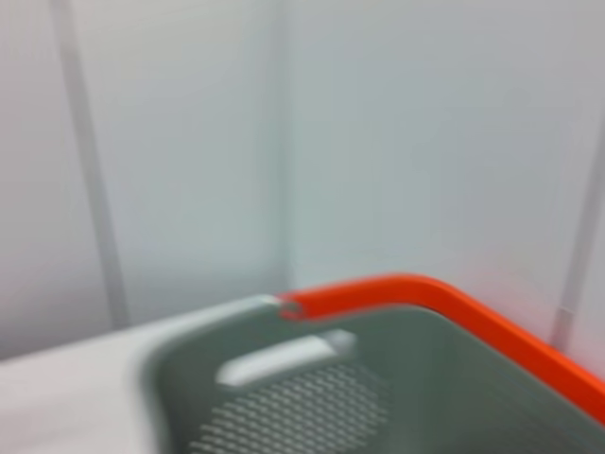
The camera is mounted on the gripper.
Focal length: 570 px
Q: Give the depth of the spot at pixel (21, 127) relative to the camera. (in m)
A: 0.599 m
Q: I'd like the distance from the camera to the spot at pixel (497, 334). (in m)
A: 0.485 m
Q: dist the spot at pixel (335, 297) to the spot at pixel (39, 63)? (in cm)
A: 37.8 cm
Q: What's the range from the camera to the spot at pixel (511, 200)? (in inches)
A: 19.2 in
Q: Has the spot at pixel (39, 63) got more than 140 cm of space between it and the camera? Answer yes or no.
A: No
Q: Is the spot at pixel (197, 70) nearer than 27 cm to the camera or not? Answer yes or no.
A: No
